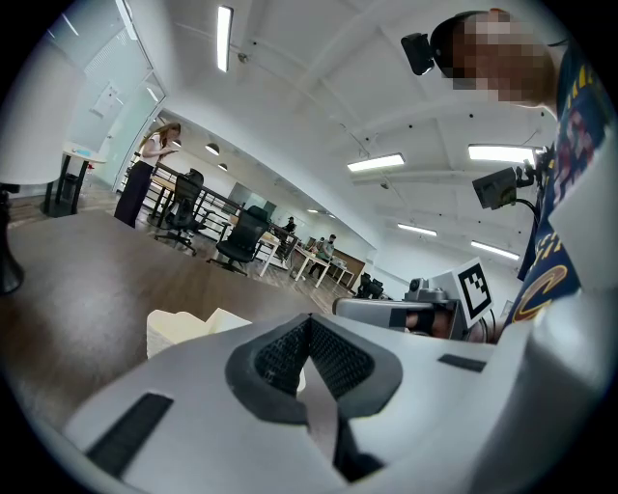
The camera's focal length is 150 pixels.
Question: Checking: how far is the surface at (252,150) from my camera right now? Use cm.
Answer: Maybe 293.7 centimetres.

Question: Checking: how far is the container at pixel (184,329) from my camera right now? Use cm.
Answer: Maybe 19.6 centimetres.

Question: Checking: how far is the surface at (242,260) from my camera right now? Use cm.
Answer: Maybe 177.3 centimetres.

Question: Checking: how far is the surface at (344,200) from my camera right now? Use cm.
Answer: Maybe 459.3 centimetres.

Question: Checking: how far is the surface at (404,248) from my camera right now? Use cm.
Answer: Maybe 517.0 centimetres.

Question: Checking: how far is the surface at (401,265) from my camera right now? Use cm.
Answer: Maybe 506.6 centimetres.

